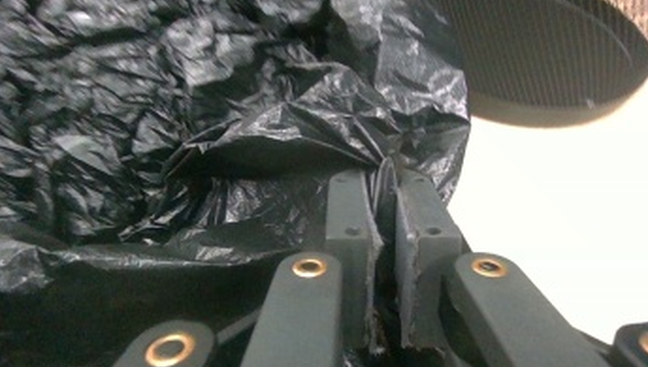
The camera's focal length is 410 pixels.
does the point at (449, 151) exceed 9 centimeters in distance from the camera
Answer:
yep
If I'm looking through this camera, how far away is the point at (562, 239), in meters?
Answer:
About 0.225 meters from the camera.
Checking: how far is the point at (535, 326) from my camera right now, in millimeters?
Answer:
It's roughly 57 millimeters from the lens.
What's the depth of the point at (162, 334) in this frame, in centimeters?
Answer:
5.9 centimeters from the camera.
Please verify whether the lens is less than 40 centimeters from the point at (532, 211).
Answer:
yep
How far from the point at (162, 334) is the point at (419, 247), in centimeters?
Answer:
4.6 centimeters
